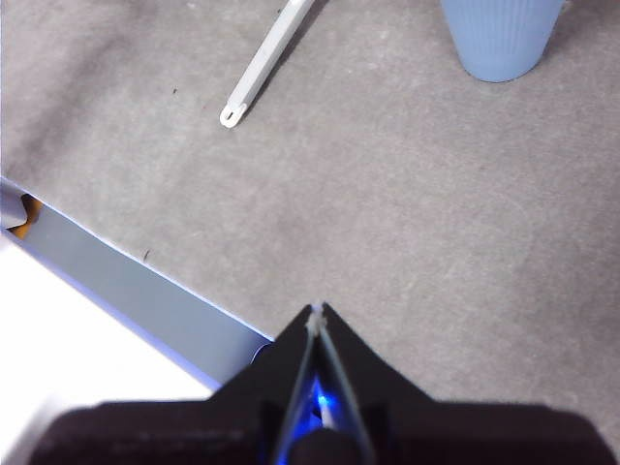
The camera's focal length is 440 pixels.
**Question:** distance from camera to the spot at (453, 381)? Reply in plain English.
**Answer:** Roughly 26.8 cm from the viewpoint.

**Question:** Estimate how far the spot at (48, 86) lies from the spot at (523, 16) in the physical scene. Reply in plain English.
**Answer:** It comes to 48.0 cm.

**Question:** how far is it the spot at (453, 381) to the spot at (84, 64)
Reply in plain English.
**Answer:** I get 47.5 cm.

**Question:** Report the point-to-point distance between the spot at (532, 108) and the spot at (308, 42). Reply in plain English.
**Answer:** Just about 18.9 cm.

